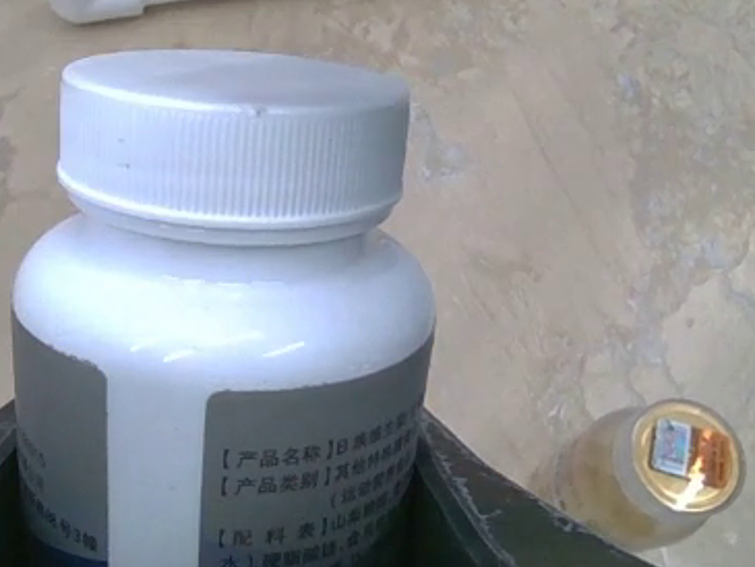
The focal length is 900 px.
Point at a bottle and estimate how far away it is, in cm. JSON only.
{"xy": [226, 315], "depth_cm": 9.0}
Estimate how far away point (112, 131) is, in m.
0.09
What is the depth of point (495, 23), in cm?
48.9
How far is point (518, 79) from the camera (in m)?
0.47
